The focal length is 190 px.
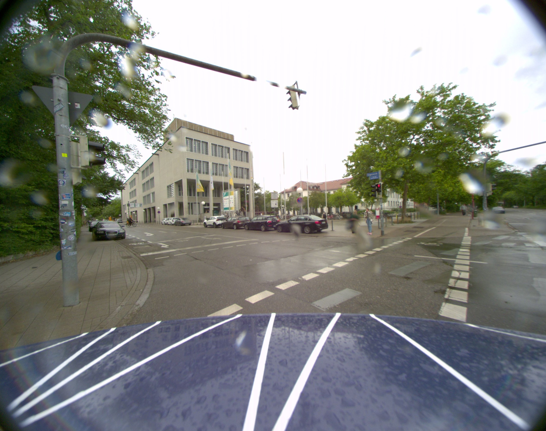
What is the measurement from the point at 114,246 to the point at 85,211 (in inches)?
643

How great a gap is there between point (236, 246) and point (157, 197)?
2030 inches

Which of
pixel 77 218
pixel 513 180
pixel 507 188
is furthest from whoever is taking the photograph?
pixel 513 180

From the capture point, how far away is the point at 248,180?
48282 millimetres

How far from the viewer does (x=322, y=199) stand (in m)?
39.4

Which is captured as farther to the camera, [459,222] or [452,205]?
[452,205]

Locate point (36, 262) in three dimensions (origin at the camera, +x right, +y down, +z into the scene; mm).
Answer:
(-9591, 1808, 7751)

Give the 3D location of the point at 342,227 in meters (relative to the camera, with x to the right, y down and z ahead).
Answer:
(6.39, 0.92, 17.81)

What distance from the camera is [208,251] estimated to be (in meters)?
9.13

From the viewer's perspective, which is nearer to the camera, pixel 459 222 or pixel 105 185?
pixel 459 222

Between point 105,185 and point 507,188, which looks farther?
point 507,188

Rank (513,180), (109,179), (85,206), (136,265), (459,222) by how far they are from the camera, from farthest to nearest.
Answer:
1. (513,180)
2. (109,179)
3. (85,206)
4. (459,222)
5. (136,265)

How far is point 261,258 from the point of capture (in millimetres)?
7315

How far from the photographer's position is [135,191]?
73.8 meters

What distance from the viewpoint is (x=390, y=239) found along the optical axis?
10.3m

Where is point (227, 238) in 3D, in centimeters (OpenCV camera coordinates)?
(-336, 149, 1380)

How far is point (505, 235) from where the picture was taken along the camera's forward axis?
33.4ft

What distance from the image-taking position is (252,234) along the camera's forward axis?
53.0ft

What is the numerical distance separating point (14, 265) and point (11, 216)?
7.18 feet

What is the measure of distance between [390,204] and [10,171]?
73.0 metres

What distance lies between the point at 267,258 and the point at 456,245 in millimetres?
8018

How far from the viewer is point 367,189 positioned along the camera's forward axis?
57.7 feet

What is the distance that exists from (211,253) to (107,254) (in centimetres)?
530
